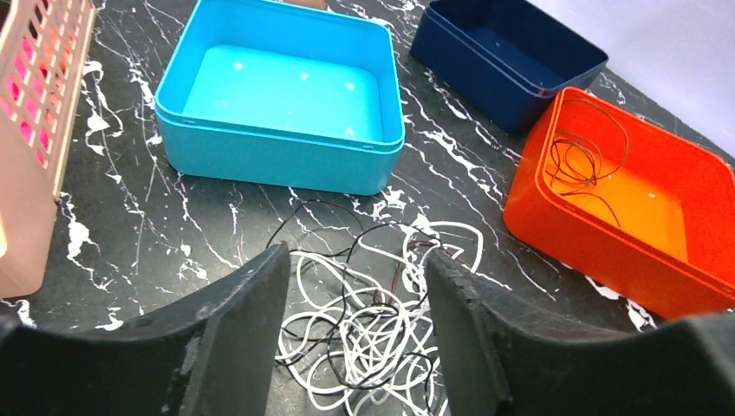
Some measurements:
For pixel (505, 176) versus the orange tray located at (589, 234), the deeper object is pixel (505, 176).
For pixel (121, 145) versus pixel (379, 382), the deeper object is pixel (121, 145).
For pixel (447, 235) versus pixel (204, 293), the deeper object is pixel (447, 235).
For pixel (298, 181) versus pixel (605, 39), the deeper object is pixel (605, 39).
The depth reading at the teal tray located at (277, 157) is 0.281 metres.
